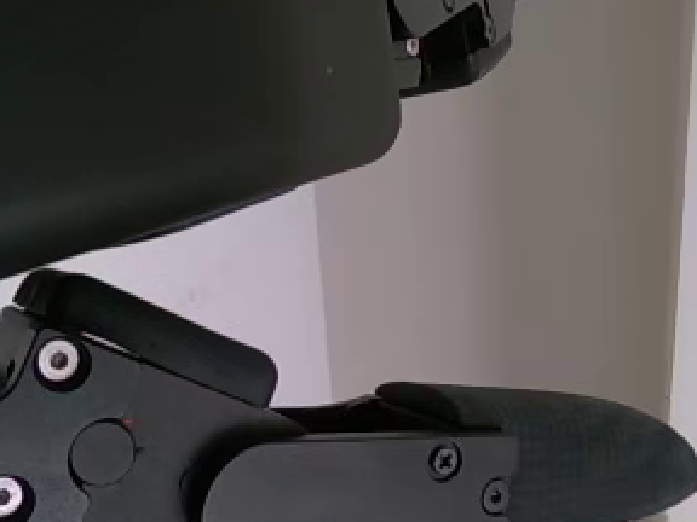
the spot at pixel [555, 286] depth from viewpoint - 52.9 centimetres
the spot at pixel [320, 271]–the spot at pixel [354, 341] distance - 4.8 centimetres
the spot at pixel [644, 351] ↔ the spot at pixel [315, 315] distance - 19.3 centimetres
